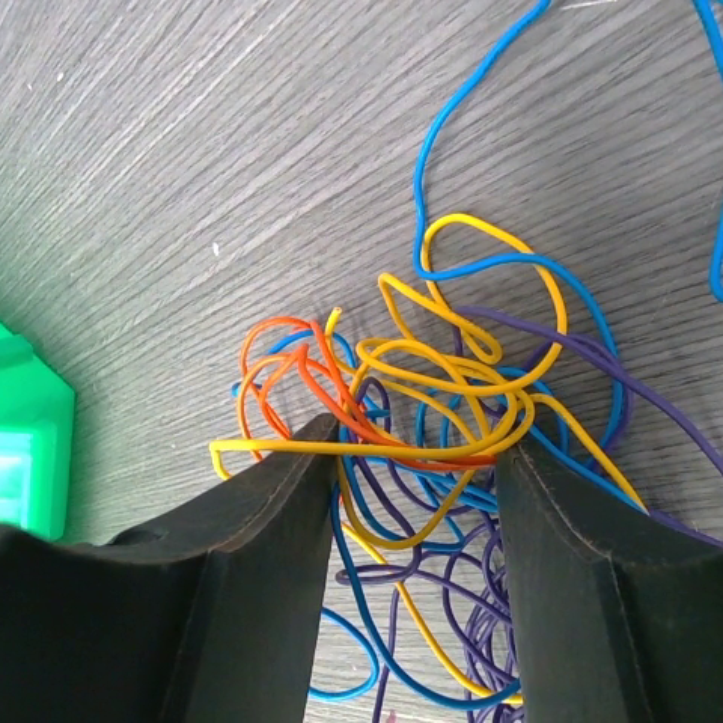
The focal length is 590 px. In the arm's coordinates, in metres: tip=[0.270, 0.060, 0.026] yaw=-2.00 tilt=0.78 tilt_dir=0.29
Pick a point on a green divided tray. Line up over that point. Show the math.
Green divided tray: pixel (8, 407)
Going straight down, the gripper lands at: (415, 432)
Offset right in the picture ≈ -0.187 m
Offset up in the picture ≈ -0.029 m (measured parallel to the ground, though from here the point appears above the landing spot)
Picture right, in the arm's axes = (cos(yaw), sin(yaw)) = (cos(-2.00), sin(-2.00)) = (-0.416, -0.909)
Picture up, in the arm's axes = (-sin(yaw), cos(yaw)) = (0.909, -0.416)
Move = offset right × picture right + offset up × picture up = -0.187 × (-0.416, -0.909) + (-0.029) × (0.909, -0.416) = (0.051, 0.182) m
New position = tip + move = (0.270, 0.060) + (0.051, 0.182) = (0.321, 0.242) m
Length of the move = √(0.051² + 0.182²) = 0.189 m
Lined up before the move (within 0.02 m)? 0.189 ≥ 0.02, so no
